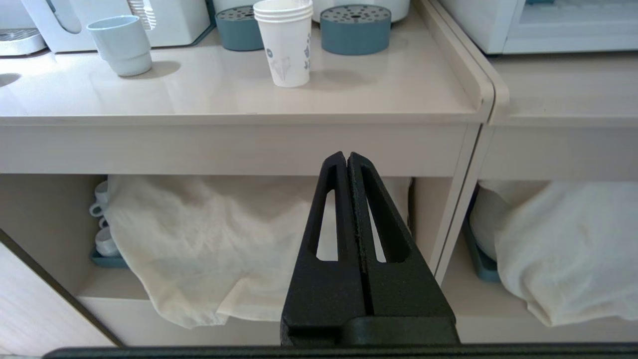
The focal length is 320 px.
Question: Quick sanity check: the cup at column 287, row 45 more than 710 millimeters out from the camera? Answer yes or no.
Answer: No.

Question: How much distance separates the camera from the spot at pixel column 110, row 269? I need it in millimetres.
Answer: 824

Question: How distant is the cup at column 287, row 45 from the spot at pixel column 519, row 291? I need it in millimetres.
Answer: 695

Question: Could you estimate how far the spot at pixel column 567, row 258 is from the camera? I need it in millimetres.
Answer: 647

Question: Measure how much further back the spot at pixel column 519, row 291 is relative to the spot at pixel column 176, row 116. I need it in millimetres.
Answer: 287

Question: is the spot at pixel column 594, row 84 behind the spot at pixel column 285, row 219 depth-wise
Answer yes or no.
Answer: No.

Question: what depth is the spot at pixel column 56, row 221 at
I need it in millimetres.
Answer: 728

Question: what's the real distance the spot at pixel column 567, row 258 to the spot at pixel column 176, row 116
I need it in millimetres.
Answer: 760

